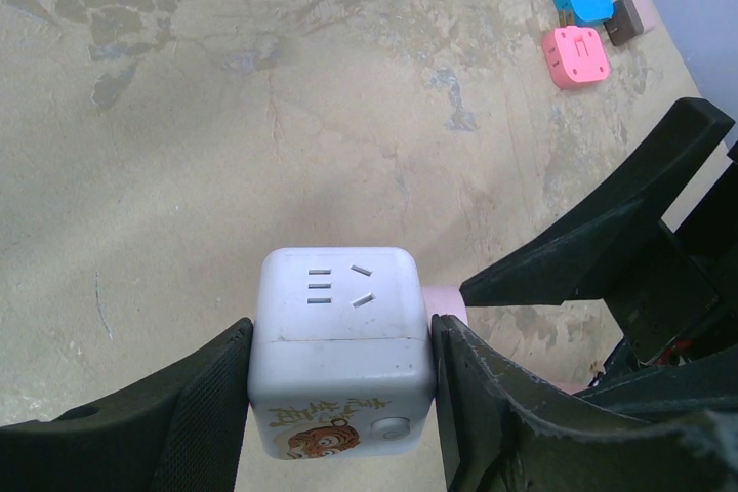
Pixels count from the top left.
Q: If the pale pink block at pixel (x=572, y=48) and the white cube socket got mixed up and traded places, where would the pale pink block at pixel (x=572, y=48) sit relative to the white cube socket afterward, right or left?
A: Left.
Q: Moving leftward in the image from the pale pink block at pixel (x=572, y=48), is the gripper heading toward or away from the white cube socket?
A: Toward.
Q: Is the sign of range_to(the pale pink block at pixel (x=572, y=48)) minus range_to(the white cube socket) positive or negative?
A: Positive.
